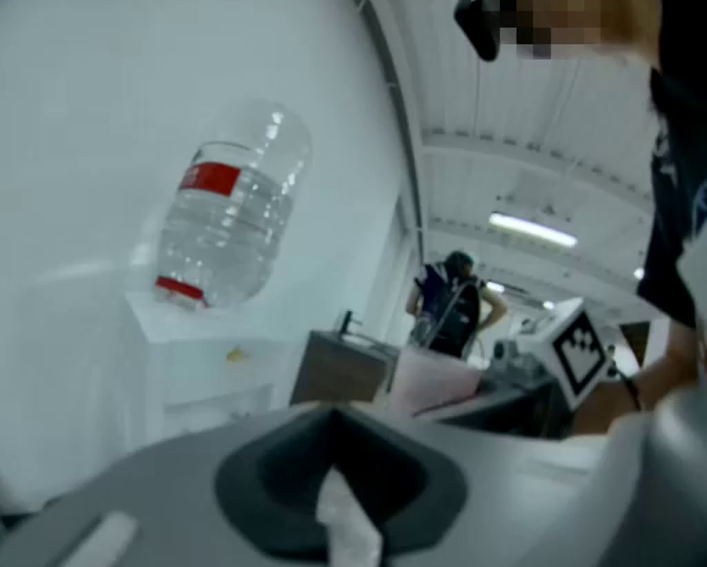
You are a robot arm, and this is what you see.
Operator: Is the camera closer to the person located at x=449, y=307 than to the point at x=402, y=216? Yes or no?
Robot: yes
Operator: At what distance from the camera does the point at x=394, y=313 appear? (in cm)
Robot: About 366.3cm from the camera.
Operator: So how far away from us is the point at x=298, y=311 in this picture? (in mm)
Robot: The point at x=298, y=311 sits about 1038mm away.
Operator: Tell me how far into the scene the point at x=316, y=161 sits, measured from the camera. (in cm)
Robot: I'd estimate 92.2cm.
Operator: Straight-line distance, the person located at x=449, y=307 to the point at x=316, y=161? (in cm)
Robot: approx 94.0cm
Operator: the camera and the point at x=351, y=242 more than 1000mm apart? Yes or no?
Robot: yes
